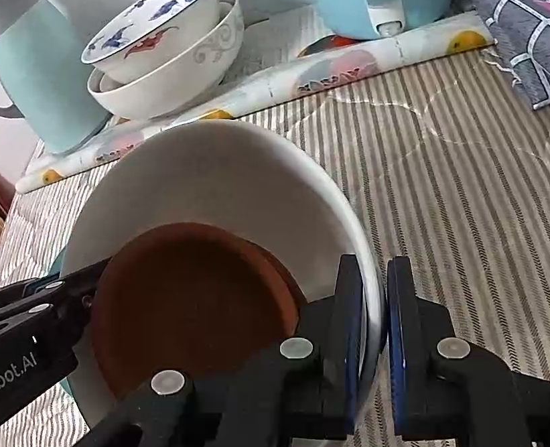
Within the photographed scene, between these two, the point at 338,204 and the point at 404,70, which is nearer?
the point at 338,204

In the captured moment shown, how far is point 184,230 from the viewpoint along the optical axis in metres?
0.129

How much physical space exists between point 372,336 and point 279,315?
0.119 ft

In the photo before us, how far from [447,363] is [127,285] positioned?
0.100 metres

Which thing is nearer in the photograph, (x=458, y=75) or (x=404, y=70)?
(x=458, y=75)

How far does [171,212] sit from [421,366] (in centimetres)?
11.2

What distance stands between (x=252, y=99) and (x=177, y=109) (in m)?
0.085

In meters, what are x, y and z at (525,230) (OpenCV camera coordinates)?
(0.155, 0.009, 0.225)

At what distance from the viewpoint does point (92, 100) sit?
1.585 ft

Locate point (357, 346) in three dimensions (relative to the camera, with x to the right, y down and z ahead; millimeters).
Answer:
(16, 26, 83)

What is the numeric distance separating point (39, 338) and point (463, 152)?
0.281 m

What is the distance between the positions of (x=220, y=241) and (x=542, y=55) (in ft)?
0.843

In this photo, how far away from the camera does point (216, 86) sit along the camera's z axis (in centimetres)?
42.0

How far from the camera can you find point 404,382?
74 mm

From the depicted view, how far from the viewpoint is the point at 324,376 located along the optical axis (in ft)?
0.253

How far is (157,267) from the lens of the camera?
13.2 cm

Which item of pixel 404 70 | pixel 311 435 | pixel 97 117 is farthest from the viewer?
pixel 97 117

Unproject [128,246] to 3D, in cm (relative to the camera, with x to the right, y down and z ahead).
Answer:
(-4.9, 0.9, 13.1)

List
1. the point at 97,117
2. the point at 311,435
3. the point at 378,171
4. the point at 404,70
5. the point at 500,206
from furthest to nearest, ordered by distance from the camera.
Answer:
the point at 97,117, the point at 404,70, the point at 378,171, the point at 500,206, the point at 311,435

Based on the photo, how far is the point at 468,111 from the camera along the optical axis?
0.952ft

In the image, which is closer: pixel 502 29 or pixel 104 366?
pixel 104 366

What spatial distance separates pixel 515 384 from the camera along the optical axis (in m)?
0.063

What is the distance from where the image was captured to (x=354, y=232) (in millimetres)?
100
